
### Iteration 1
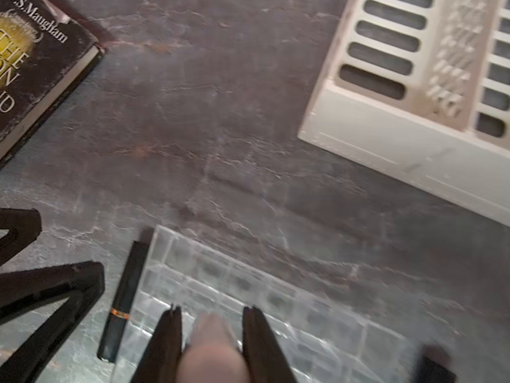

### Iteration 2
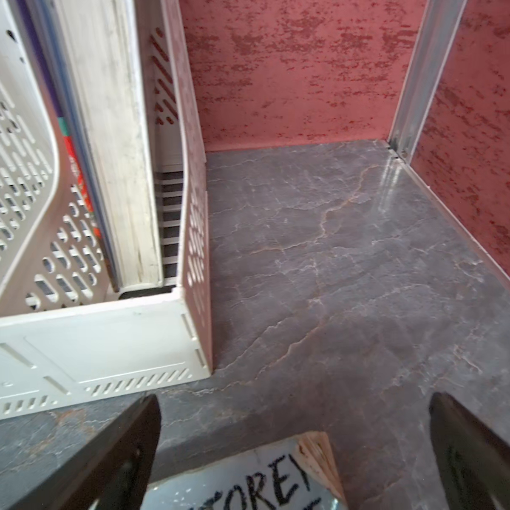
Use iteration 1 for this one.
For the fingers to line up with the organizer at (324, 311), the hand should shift nine centimetres to the right.
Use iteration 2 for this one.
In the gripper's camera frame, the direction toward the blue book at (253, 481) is down.
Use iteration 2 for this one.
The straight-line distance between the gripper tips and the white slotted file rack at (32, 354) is thirteen centimetres.
